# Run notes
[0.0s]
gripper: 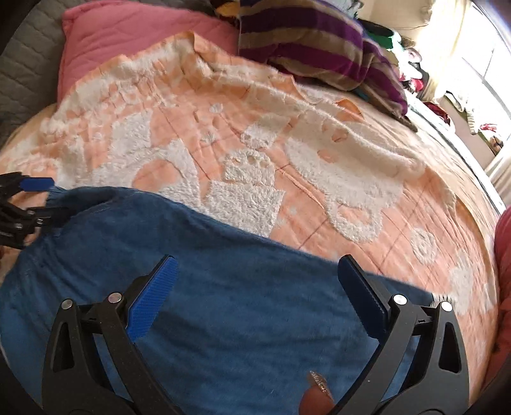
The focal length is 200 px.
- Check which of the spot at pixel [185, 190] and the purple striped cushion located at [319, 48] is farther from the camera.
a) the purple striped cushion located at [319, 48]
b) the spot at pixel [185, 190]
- a
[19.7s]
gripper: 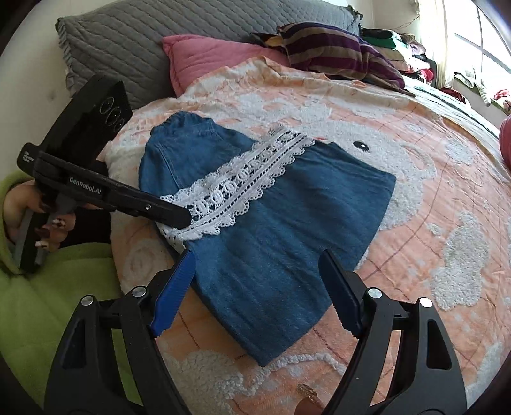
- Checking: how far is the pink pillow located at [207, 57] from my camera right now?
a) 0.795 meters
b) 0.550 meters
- b
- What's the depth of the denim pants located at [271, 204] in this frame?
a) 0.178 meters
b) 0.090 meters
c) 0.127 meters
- a
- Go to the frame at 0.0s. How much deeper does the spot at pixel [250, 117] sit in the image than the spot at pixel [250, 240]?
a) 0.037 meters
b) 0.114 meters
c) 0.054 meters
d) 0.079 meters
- b
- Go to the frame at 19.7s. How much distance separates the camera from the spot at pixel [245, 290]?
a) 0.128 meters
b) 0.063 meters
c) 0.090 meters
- a
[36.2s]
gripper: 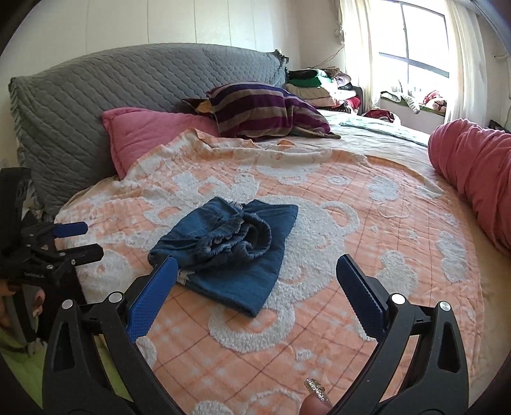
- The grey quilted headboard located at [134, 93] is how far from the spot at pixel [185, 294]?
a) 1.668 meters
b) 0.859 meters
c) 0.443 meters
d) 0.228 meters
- b
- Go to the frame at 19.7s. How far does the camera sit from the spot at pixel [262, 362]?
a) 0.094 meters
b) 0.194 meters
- a
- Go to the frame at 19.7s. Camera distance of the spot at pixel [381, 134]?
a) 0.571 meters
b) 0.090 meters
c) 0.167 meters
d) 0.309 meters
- d
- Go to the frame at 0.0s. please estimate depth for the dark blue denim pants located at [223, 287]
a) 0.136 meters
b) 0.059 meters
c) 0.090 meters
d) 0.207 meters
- a
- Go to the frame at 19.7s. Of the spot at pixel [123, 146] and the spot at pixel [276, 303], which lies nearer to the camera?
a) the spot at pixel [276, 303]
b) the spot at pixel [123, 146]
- a
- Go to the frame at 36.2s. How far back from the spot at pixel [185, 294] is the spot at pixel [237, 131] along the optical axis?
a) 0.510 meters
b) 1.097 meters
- a
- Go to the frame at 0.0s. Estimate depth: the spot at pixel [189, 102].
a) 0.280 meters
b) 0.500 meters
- a
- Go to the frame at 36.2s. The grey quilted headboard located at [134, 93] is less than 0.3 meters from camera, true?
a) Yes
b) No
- b
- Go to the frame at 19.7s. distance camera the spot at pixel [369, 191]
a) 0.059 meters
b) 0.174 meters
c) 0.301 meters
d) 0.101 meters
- b
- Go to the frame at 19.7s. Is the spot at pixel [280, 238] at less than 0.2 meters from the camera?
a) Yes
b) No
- a
